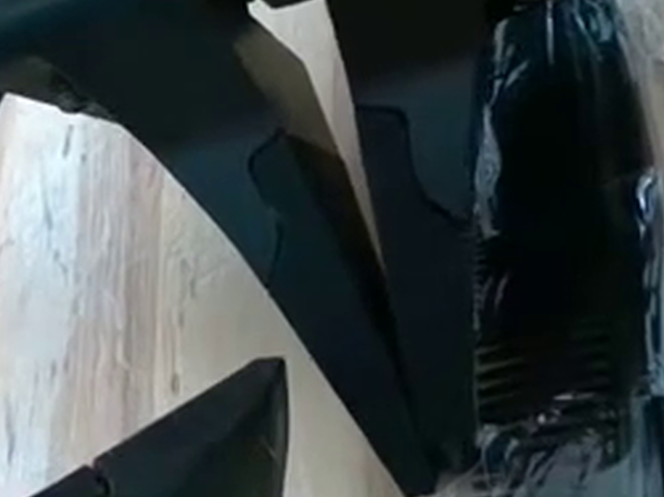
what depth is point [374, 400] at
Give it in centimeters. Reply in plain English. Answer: Point [374, 400] is at a depth of 10.7 cm.
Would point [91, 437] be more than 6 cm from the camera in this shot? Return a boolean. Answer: True
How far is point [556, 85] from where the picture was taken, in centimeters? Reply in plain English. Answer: From the viewpoint of this photo, point [556, 85] is 12.8 cm away.
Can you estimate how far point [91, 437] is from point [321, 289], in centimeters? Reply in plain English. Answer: The distance of point [321, 289] from point [91, 437] is about 6.8 cm.
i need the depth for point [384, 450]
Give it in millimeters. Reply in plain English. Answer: Along the camera's viewing axis, point [384, 450] is 108 mm out.
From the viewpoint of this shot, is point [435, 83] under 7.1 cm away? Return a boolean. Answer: False
